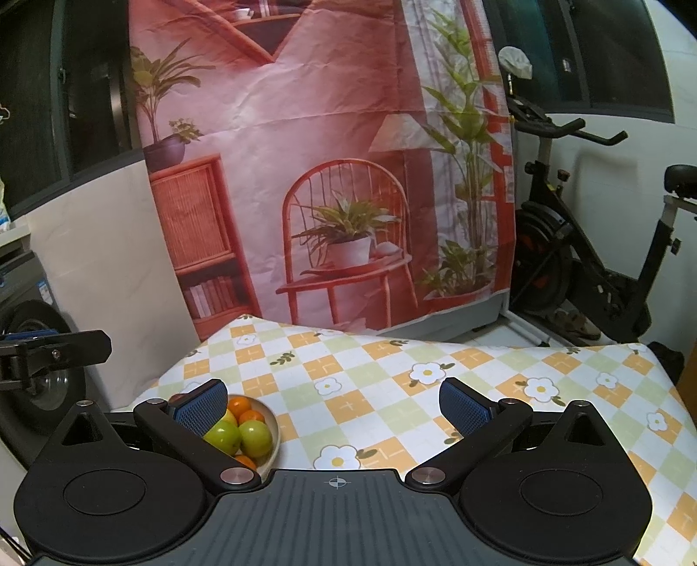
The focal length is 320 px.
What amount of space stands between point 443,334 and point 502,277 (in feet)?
1.161

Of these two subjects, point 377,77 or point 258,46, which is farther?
point 377,77

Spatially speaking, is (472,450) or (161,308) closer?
(472,450)

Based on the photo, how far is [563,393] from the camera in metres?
0.365

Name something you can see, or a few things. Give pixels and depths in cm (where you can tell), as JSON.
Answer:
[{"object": "bowl", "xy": [273, 428], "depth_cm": 39.5}, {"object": "washing machine", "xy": [54, 419]}]

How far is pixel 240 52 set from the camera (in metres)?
0.664

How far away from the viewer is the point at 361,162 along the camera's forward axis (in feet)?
2.927

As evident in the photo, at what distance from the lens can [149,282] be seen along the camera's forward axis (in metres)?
1.099

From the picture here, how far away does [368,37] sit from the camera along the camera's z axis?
2.405 ft

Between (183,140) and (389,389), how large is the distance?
78.2cm

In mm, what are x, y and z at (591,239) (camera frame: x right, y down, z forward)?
(1139, -289, 1083)

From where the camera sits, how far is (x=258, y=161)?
80.5 centimetres

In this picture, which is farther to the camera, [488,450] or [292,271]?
[292,271]

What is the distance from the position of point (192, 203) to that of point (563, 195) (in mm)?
1526

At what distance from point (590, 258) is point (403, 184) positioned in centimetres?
71.7

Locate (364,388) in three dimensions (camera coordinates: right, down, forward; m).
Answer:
(0.045, 0.125, 0.474)

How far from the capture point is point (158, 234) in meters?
1.048

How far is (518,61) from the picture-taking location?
1068 mm
